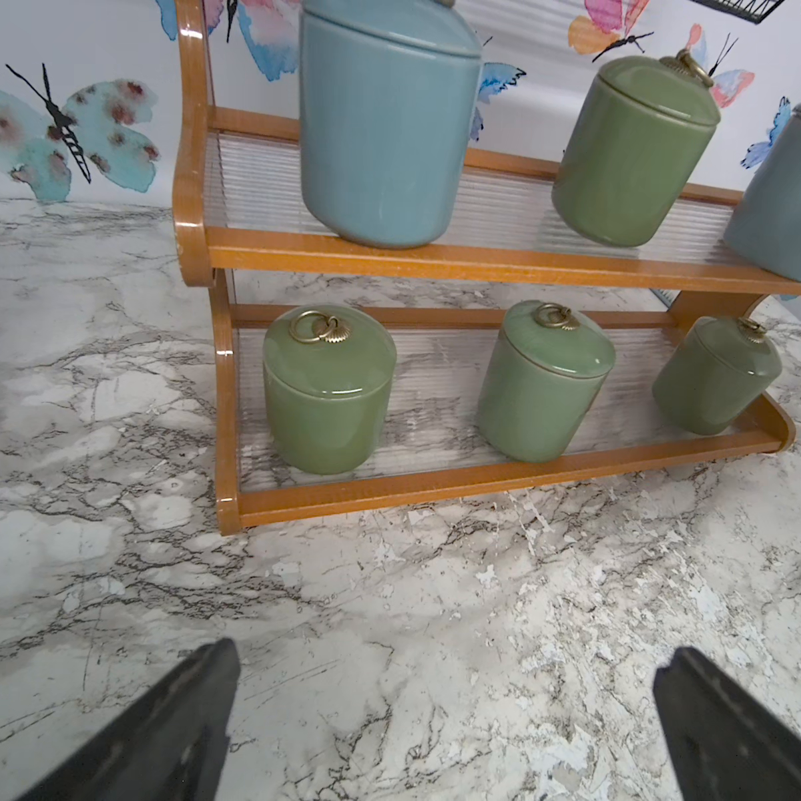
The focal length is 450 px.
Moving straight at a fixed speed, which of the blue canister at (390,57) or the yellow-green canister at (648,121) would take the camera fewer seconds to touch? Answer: The blue canister.
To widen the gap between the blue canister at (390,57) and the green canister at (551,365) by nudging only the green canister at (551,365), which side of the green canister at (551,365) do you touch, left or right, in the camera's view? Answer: Left.
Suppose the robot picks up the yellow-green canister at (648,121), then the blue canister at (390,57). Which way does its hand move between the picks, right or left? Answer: Left.
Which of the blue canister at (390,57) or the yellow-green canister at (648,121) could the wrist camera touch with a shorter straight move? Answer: The blue canister.
